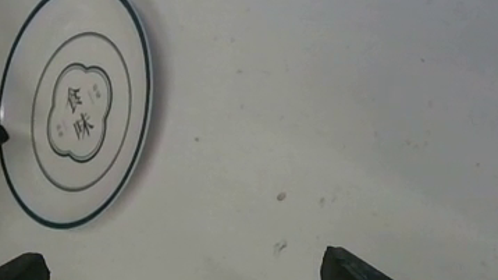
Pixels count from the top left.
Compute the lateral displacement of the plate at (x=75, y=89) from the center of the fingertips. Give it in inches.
Left 3.5 inches
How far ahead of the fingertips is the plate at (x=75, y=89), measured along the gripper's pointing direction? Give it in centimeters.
24.4 centimeters
